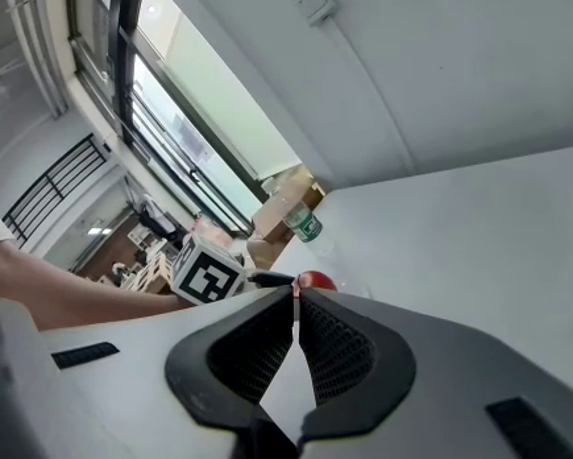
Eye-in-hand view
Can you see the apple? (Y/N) Y.
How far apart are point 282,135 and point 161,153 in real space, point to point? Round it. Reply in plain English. Just about 2.36 m.
